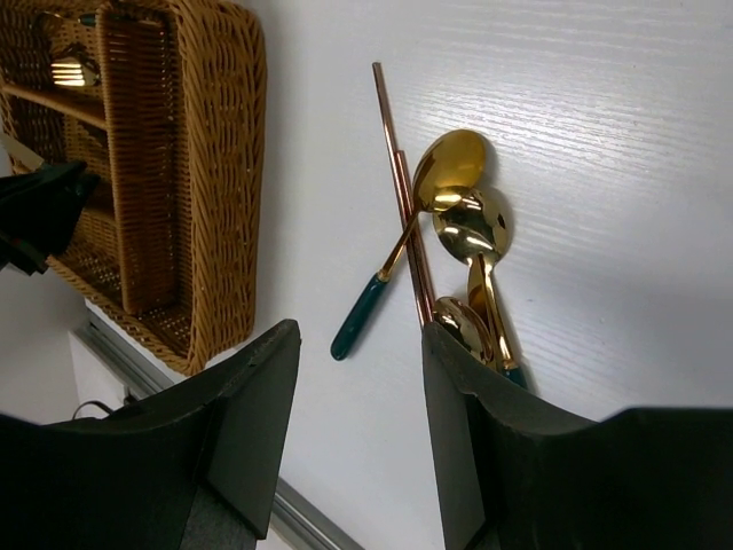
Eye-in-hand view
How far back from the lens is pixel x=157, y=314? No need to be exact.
44 centimetres.
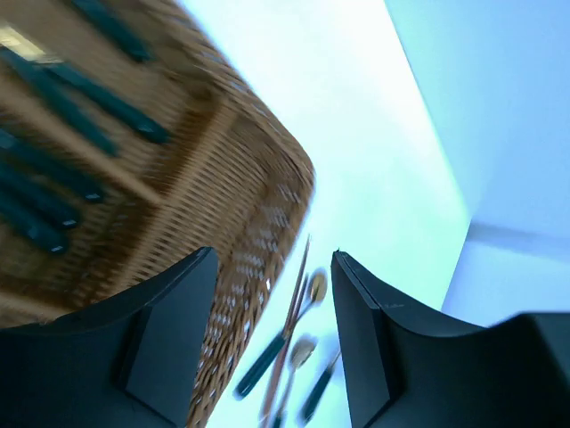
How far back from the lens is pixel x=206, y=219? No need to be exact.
31 centimetres.
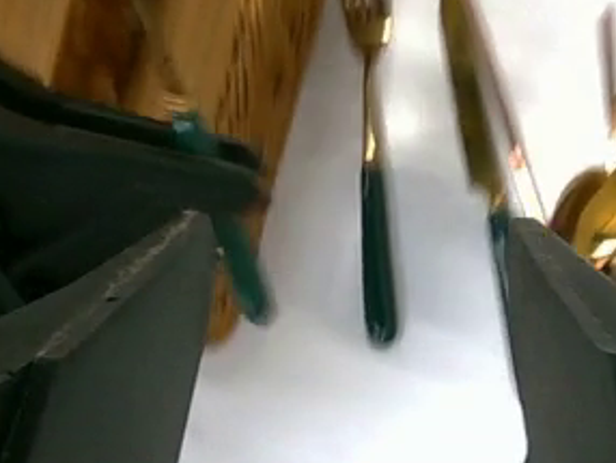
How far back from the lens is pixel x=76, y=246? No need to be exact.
27 centimetres.
